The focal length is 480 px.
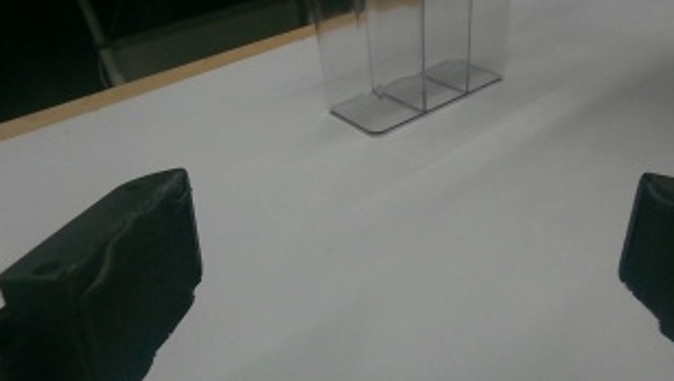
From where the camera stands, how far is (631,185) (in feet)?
0.77

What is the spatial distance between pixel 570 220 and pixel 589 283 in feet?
0.14

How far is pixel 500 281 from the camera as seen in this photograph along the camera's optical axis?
0.638ft

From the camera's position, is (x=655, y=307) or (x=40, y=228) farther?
(x=40, y=228)

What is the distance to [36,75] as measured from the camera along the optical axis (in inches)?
65.24

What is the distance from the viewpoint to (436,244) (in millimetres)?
220

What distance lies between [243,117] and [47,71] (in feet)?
5.20

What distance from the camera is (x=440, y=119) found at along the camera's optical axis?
1.055ft

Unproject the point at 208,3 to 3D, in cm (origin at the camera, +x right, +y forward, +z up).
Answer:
(-46.6, 182.3, 68.7)

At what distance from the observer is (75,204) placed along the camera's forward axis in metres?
0.29

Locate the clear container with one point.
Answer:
[410, 33]

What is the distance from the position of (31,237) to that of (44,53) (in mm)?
1611

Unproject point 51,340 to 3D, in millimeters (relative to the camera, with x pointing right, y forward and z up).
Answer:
(-38, 65, -20)

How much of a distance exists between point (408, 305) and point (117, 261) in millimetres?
139

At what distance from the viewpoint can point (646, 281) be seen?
0.08m

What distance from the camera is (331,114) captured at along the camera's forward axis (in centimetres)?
34.9

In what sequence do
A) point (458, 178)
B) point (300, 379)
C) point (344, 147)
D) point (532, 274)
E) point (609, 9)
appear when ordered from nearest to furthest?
point (300, 379) < point (532, 274) < point (458, 178) < point (344, 147) < point (609, 9)

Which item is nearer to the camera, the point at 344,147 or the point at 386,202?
the point at 386,202
